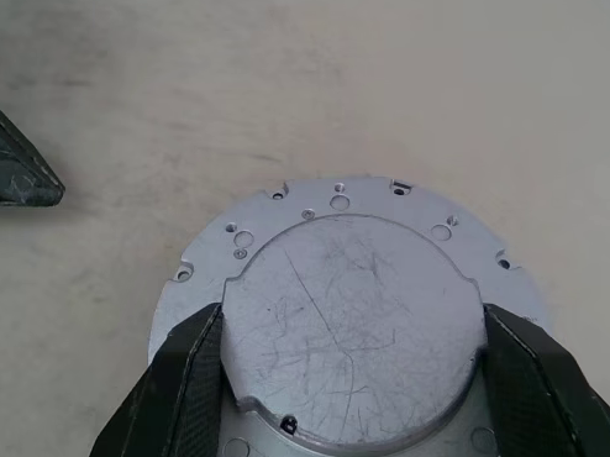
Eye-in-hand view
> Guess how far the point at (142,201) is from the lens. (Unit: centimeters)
16.1 cm
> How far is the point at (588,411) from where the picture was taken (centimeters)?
6.9 cm
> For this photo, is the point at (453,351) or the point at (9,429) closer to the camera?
The point at (453,351)
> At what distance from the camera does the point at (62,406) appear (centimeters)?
12.1 cm
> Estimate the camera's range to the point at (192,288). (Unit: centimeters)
10.9 cm
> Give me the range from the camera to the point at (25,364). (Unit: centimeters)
12.7 cm
